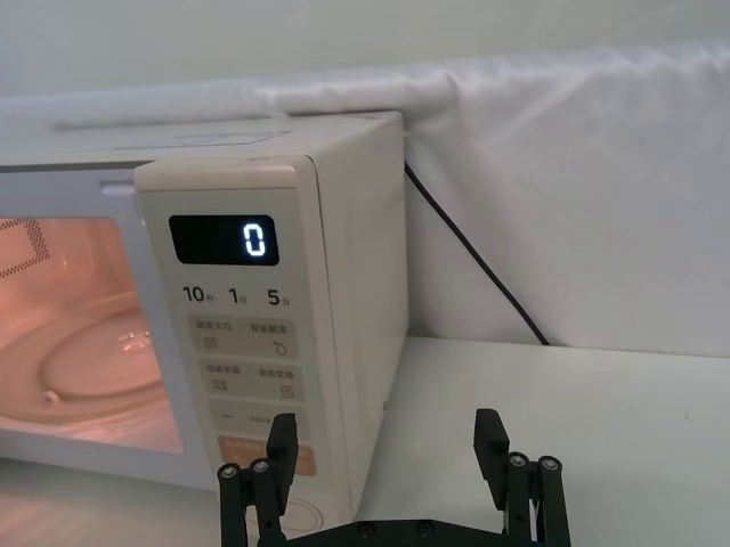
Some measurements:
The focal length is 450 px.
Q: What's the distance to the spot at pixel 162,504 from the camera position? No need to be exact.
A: I'd estimate 33 cm.
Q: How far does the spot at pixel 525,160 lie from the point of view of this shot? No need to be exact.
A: Around 42 cm.
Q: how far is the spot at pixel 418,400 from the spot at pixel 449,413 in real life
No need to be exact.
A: Close to 3 cm.
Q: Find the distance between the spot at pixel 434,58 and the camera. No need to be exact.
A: Its depth is about 51 cm.
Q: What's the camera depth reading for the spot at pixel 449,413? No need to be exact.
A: Roughly 41 cm.
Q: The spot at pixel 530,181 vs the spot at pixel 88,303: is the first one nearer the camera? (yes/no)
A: yes
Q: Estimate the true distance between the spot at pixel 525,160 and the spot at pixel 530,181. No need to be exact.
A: Close to 2 cm.
